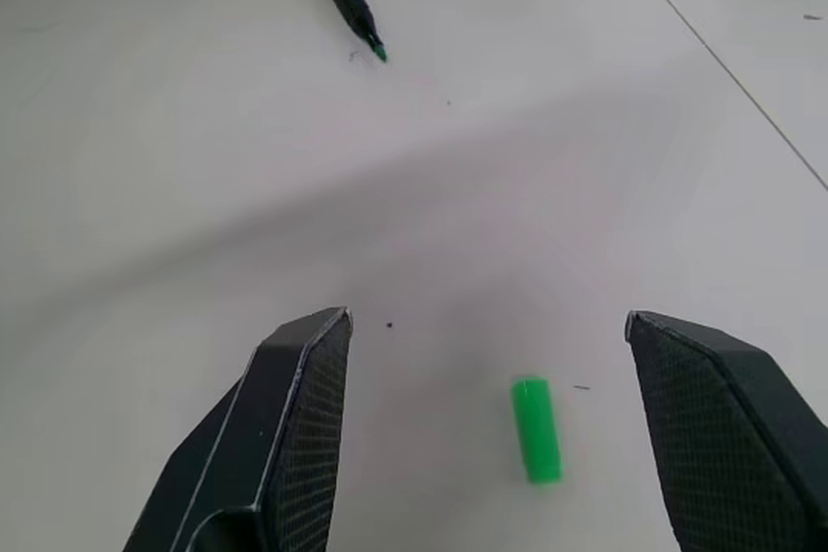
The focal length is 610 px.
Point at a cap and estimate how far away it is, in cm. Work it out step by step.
Position in the image: (536, 426)
Edges: (528, 377), (547, 483)
Apparent size = sqrt((547 - 528)**2 + (483 - 377)**2) = 108 px
True size ~ 3.2 cm
Depth = focal length * true size / apparent size = 610 * 3.2 / 108 = 18.1 cm
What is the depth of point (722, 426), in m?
0.071
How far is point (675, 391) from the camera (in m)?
0.085
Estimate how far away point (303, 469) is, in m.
0.071
